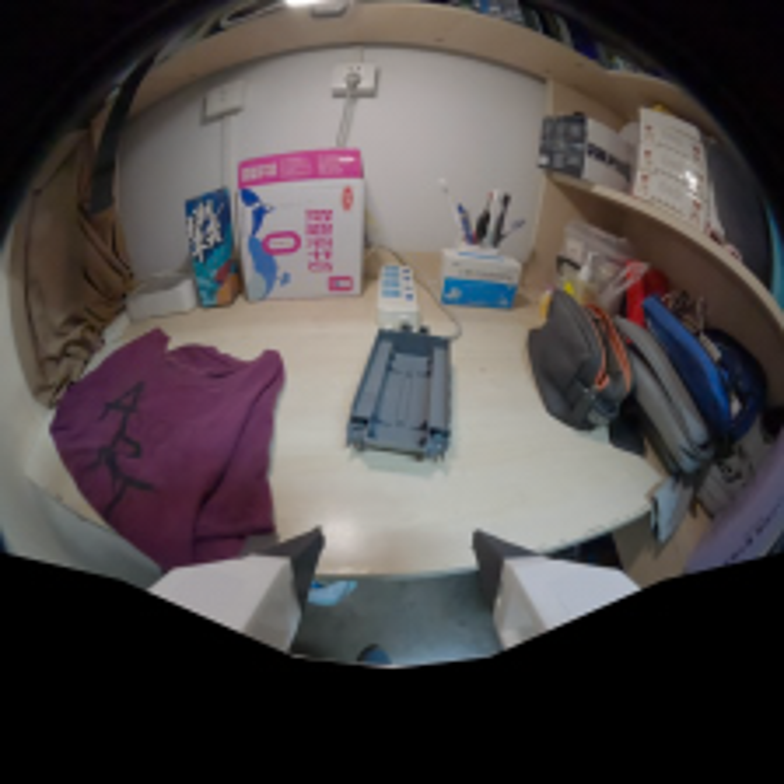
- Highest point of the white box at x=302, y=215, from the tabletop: 26.5 cm
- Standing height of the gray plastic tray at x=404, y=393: 3.7 cm
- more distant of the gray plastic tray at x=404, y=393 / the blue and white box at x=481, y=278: The blue and white box
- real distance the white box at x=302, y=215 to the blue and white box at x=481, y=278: 32.9 cm
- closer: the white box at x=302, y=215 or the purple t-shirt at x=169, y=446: The purple t-shirt
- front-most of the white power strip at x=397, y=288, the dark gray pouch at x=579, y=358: The dark gray pouch
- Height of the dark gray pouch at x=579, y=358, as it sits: 11.3 cm
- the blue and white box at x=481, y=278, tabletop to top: 9.9 cm
